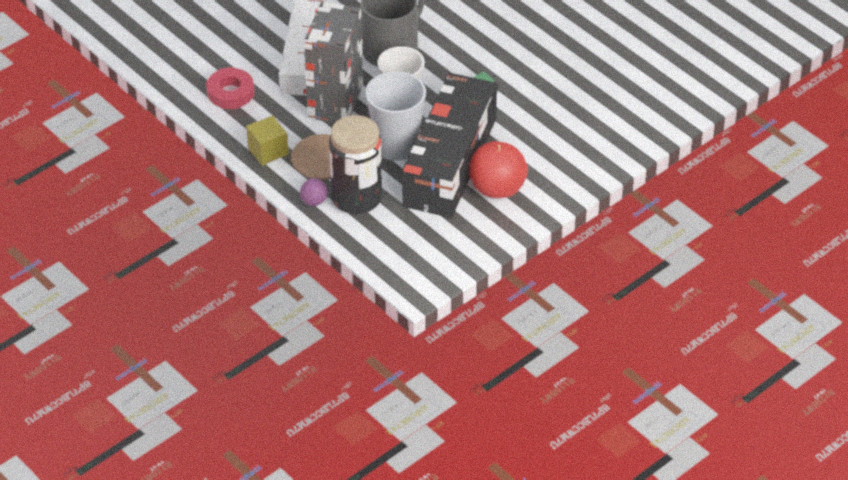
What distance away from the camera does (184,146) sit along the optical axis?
15.879ft

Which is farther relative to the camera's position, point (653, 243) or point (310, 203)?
point (653, 243)

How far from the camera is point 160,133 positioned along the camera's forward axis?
486.5cm

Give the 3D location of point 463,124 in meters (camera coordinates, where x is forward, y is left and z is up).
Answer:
(3.516, -0.057, 0.166)

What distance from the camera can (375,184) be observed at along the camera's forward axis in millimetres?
3465

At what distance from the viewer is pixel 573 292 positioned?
14.996 ft

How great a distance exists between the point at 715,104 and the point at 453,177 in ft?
1.516

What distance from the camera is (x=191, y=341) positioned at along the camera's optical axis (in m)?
4.488

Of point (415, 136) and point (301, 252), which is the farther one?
point (301, 252)

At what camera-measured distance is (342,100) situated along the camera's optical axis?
3588 millimetres

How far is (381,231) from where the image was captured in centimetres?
347.5

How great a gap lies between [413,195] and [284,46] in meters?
0.403

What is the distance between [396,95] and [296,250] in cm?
112.0

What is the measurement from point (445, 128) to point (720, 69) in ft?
1.552

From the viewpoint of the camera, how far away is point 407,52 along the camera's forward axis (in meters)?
3.631

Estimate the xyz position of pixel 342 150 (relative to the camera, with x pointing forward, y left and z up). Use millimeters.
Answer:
(3408, 114, 125)

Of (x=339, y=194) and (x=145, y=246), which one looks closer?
(x=339, y=194)
